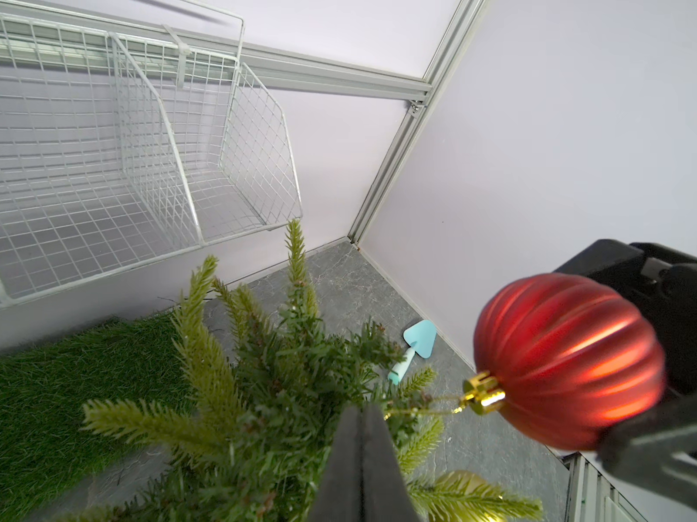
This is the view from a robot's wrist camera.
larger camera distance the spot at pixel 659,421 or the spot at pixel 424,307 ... spot at pixel 424,307
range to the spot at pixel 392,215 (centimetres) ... 76.8
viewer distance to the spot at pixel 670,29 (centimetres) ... 39.3
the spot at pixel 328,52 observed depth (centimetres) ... 40.1
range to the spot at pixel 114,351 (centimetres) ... 40.0
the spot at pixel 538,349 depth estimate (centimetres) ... 8.9
